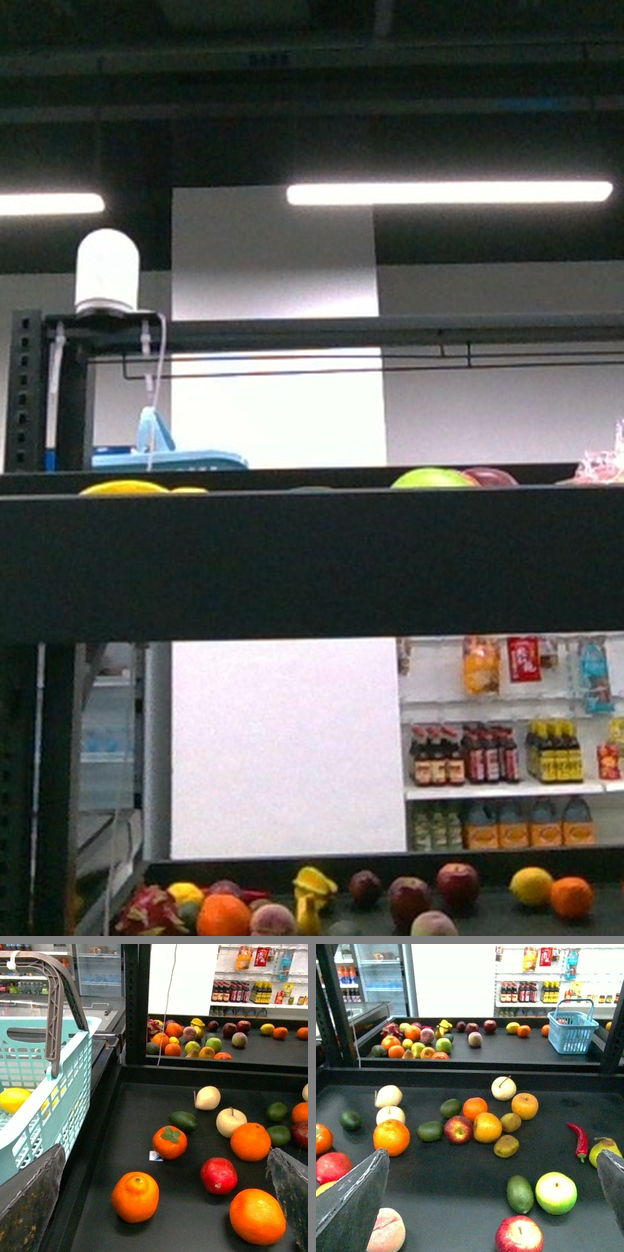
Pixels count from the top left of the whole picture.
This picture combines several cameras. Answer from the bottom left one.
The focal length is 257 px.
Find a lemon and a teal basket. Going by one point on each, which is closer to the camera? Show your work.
Lemon: pixel (14, 1101), depth ≈ 52.0 cm
Teal basket: pixel (35, 1129), depth ≈ 27.1 cm
Depths: 27.1 < 52.0
Answer: teal basket
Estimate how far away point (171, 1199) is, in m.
0.552
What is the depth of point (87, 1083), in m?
0.502
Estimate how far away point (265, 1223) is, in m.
0.443
